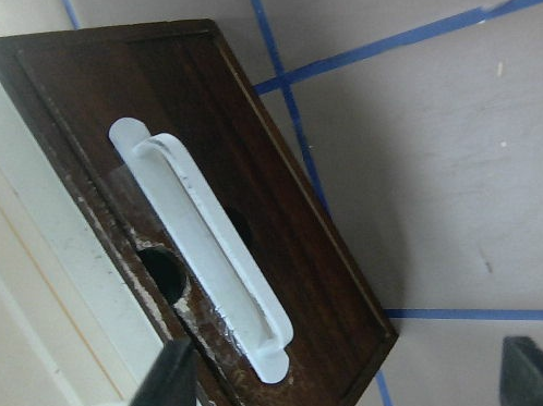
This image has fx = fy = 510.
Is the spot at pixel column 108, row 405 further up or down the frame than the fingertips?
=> down
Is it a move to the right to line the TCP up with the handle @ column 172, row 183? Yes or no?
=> no
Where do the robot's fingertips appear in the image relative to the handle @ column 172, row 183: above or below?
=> below
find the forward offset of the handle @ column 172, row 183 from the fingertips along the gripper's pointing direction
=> 7.0 in
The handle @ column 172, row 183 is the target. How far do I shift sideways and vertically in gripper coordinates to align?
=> left: 4.1 in, then up: 1.0 in
